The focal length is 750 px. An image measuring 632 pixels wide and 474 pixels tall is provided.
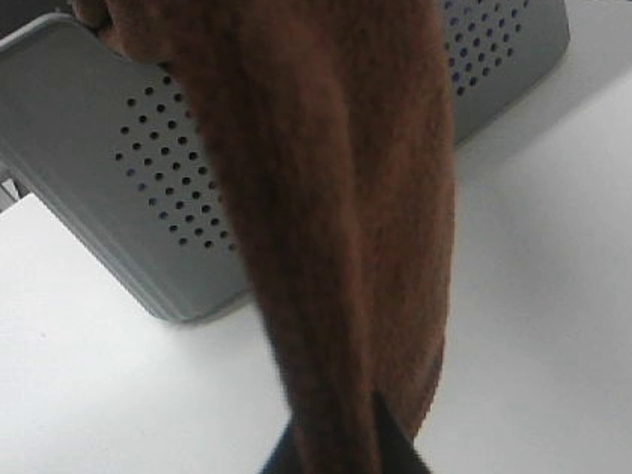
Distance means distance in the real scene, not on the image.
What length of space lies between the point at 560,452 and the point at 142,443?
219mm

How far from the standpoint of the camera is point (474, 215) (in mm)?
408

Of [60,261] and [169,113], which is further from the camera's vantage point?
[60,261]

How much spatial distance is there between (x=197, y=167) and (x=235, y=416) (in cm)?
12.9

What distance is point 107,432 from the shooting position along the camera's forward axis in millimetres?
420

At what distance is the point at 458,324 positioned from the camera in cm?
36.2

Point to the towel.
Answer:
[321,190]

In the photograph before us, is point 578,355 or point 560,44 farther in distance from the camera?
point 560,44

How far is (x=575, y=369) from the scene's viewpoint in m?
0.32

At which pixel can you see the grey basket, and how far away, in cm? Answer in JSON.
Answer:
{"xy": [503, 12], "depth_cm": 42.5}

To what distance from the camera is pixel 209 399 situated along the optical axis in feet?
1.32

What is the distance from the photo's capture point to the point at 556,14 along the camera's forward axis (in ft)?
1.46

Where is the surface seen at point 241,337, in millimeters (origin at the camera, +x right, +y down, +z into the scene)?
(-42, 57, 424)

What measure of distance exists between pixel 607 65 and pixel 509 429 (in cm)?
24.4

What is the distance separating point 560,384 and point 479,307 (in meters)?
0.06

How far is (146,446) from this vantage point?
1.309ft

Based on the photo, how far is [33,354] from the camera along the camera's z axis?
0.50 metres

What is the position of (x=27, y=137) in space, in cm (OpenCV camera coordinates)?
(-13.5, -4.6, 36.1)

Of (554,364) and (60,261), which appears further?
(60,261)
